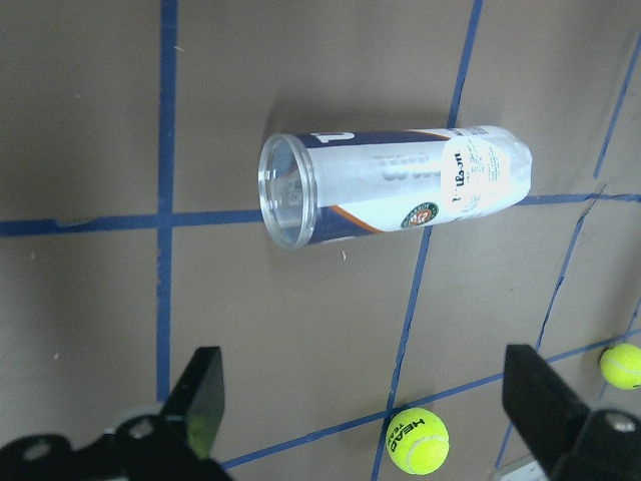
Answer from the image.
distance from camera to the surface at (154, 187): 306 millimeters
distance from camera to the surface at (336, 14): 322 millimeters
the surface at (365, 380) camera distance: 479 millimeters
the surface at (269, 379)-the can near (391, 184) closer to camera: The can near (391, 184)
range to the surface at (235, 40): 297 millimeters
